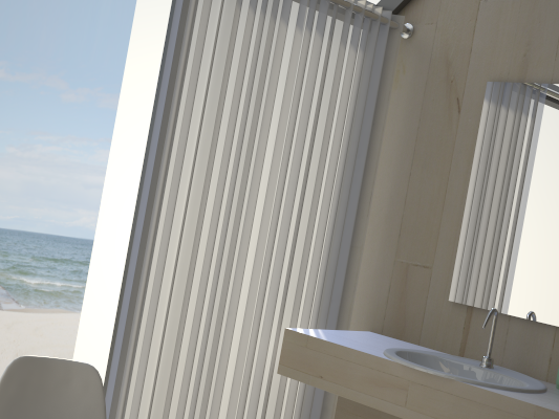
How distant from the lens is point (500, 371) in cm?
337

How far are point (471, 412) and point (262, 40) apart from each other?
58.2 inches

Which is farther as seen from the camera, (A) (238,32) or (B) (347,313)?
(B) (347,313)

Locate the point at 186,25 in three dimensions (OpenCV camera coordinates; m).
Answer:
(-0.31, -0.62, 3.09)

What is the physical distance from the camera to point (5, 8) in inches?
505

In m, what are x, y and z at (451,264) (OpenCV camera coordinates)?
(0.67, 0.22, 3.71)

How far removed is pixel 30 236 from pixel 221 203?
10.6 m

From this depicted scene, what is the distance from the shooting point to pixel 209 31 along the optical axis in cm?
319

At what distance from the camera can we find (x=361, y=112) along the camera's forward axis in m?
3.81

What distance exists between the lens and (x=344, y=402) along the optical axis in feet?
12.5

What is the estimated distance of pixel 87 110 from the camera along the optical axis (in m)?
13.5

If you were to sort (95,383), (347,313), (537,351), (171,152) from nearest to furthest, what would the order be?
(95,383)
(171,152)
(537,351)
(347,313)

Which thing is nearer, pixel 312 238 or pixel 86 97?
pixel 312 238

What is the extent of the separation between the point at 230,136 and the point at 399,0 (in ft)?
3.78

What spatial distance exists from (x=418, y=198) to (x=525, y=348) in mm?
747

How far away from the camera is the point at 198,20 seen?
3149mm

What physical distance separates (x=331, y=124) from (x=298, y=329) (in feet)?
2.67

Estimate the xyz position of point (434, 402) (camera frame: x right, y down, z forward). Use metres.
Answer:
(0.50, 0.63, 3.08)

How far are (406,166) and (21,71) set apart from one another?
1018cm

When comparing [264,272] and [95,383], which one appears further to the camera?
[264,272]

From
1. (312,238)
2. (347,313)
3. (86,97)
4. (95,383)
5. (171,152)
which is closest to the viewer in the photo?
(95,383)

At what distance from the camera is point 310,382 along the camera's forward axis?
3.43m

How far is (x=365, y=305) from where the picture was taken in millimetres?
3967
